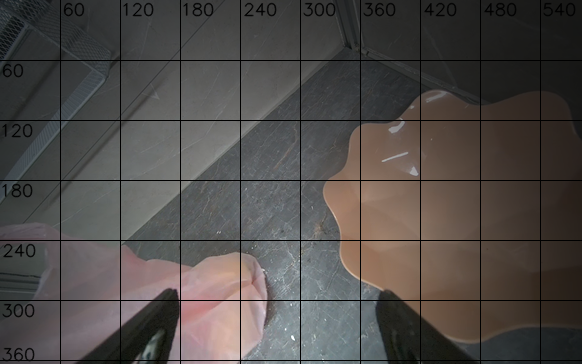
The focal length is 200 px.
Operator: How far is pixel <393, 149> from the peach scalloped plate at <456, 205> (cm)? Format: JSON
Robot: {"answer_cm": 9.9}
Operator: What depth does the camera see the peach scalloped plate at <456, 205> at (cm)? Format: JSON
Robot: {"answer_cm": 24.9}
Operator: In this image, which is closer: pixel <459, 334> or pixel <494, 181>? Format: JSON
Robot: {"answer": "pixel <459, 334>"}
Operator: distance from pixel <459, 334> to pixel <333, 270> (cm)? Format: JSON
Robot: {"answer_cm": 14.8}
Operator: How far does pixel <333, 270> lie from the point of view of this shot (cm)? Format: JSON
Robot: {"answer_cm": 29.8}
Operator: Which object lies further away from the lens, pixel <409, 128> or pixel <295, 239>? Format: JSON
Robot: {"answer": "pixel <295, 239>"}
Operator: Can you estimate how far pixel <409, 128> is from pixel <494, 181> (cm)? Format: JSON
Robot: {"answer_cm": 10.7}
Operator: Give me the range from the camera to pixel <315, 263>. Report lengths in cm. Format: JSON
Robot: {"answer_cm": 31.6}
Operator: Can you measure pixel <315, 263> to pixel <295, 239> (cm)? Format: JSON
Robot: {"answer_cm": 5.2}
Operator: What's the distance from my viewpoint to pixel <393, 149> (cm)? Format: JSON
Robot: {"answer_cm": 29.5}
